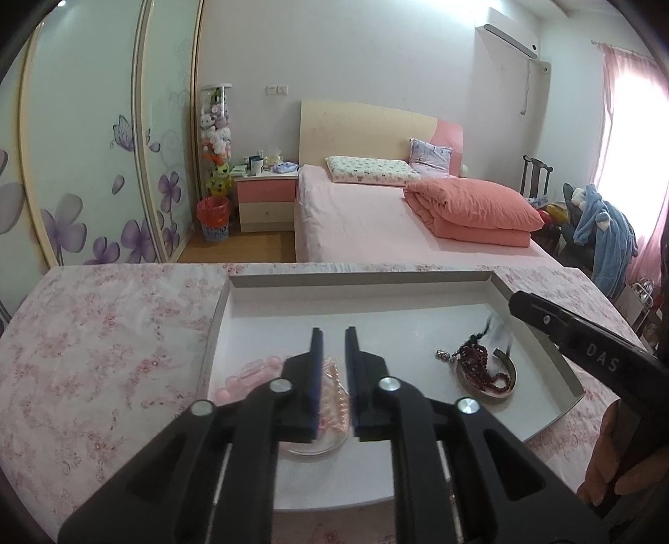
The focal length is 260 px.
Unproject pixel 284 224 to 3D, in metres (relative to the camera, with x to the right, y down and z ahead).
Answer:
(-0.382, -0.376, 1.973)

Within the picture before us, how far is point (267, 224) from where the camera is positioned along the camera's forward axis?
194.9 centimetres

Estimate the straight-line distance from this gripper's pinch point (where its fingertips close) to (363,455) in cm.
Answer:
9.9

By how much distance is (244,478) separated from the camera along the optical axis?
4.1cm

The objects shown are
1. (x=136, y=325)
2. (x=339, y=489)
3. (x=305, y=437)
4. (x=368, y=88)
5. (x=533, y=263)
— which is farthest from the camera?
(x=368, y=88)

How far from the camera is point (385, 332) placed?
0.249 metres

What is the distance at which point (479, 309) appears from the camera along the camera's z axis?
0.935 feet

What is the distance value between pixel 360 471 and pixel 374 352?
11.1 centimetres

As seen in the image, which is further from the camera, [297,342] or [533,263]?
[533,263]

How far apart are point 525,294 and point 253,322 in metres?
0.240

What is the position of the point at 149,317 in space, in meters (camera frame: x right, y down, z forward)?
(-0.206, 0.050, 0.231)

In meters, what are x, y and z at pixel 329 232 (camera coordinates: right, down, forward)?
(-0.019, -0.173, 1.107)

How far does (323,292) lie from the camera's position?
0.892ft

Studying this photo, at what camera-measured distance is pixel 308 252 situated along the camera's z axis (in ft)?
3.379

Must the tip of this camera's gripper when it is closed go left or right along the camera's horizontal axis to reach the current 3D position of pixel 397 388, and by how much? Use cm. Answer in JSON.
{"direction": "right", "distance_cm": 2.1}

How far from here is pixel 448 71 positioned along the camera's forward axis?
1653mm

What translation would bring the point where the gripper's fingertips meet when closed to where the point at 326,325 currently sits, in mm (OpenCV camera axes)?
(-7, 17, 121)

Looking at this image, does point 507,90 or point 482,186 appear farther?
point 507,90

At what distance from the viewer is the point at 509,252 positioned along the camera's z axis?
111.7 centimetres

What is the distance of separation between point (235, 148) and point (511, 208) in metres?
2.050

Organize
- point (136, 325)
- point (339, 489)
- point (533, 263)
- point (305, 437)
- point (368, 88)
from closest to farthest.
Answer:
point (305, 437) < point (339, 489) < point (136, 325) < point (533, 263) < point (368, 88)

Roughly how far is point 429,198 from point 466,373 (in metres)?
1.214

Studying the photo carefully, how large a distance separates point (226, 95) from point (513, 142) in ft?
9.696

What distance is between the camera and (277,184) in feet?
5.838

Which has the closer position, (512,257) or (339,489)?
(339,489)

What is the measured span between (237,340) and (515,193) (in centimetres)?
157.7

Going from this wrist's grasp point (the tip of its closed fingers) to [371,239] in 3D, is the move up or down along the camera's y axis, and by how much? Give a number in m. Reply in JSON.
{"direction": "up", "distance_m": 0.180}
